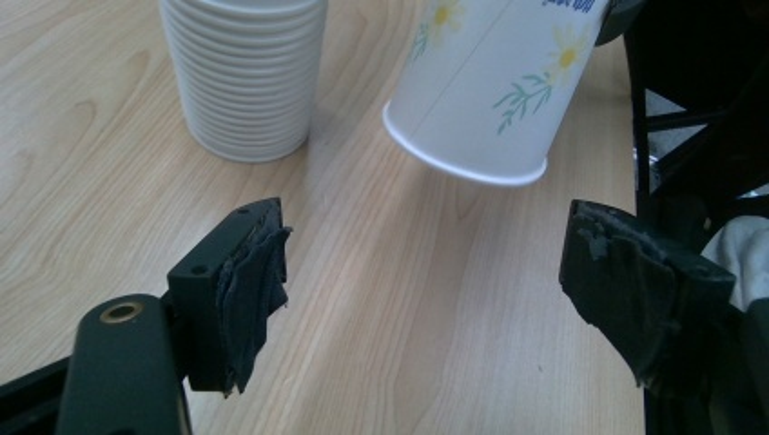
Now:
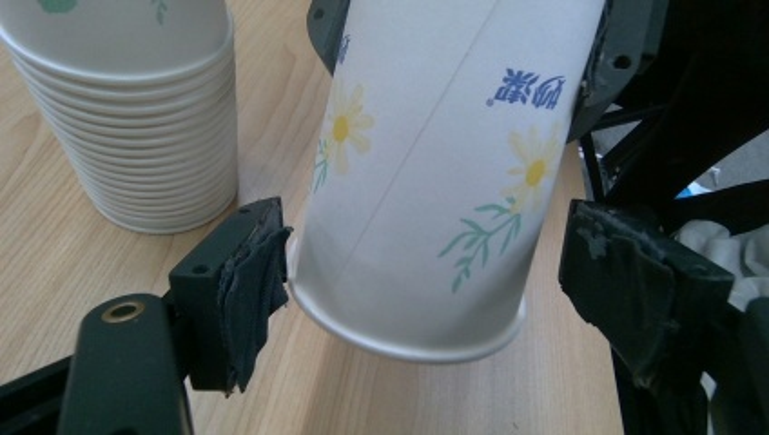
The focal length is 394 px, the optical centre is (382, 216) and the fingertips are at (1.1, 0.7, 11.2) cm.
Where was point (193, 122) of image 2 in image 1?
[287, 58]
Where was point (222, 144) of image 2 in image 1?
[305, 84]
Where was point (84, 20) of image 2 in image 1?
out of view
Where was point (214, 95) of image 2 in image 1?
[306, 37]
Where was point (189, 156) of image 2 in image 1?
[278, 90]
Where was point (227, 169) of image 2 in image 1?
[306, 109]
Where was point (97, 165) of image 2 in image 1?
[202, 88]
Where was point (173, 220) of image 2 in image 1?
[254, 149]
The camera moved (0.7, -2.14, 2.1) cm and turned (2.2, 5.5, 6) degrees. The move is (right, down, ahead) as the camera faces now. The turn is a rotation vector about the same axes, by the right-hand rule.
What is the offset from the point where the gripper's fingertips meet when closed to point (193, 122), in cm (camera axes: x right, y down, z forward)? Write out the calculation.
In image 1: (287, 58)
Lens distortion: small
With the camera's turn undone = (287, 58) rotated by (-2.2, -5.5, -6) degrees = (232, 84)
Disparity in x = 232 − 193 = 39 px
Pixels from centre = 232 − 382 = -150 px
Depth = (focal length × move right − pixels from centre × move ahead) ÷ disparity = (394 × 0.7 − (-150) × 2.1) ÷ 39 = (275.8 − (-315)) ÷ 39 = 590.8 ÷ 39 = 15.1 cm
Right of the camera = (x − centre x) × depth ÷ focal length = (193 − 382) × 15.1 ÷ 394 = -7.2 cm
Down from the camera = (y − centre y) × depth ÷ focal length = (122 − 216) × 15.1 ÷ 394 = -3.6 cm
Offset = (right, down, depth) − fingertips = (-7.2, -3.6, 15.1) − (1.1, 0.7, 11.2) = (-8.3, -4.3, 3.9) cm
Is that point where the fingertips would close? no
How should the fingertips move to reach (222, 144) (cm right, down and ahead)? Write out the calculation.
In image 1: (305, 84)
Lens distortion: small
With the camera's turn undone = (305, 84) rotated by (-2.2, -5.5, -6) degrees = (253, 108)
Disparity in y = 108 − 144 = -36 px
Pixels from centre = 108 − 216 = -108 px
Depth = (focal length × move down − pixels from centre × move ahead) ÷ disparity = (394 × (-2.14) − (-108) × 2.1) ÷ (-36) = (-843.16 − (-226.8)) ÷ (-36) = -616.36 ÷ (-36) = 17.1 cm
Right of the camera = (x − centre x) × depth ÷ focal length = (222 − 382) × 17.1 ÷ 394 = -6.9 cm
Down from the camera = (y − centre y) × depth ÷ focal length = (144 − 216) × 17.1 ÷ 394 = -3.1 cm
Offset = (right, down, depth) − fingertips = (-6.9, -3.1, 17.1) − (1.1, 0.7, 11.2) = (-8.0, -3.8, 5.9) cm
Is that point where the fingertips would close? no
